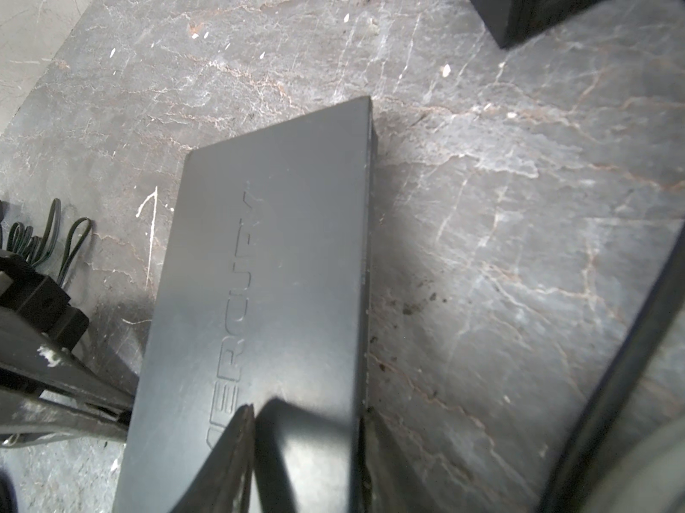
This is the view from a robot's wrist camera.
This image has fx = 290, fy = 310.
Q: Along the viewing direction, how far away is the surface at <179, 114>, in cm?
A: approx. 20.2 cm
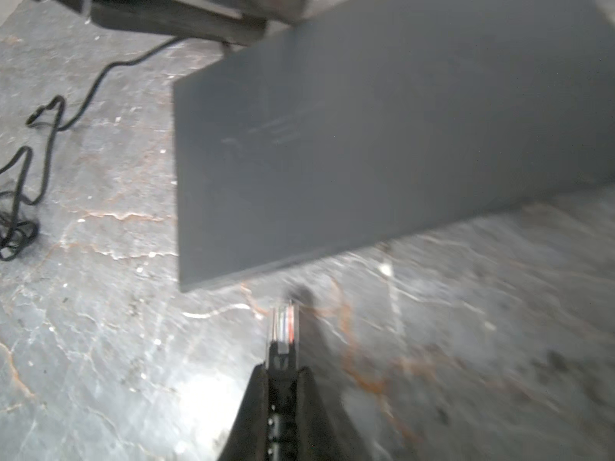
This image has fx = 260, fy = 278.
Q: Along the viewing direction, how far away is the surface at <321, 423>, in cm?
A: approx. 6.6 cm
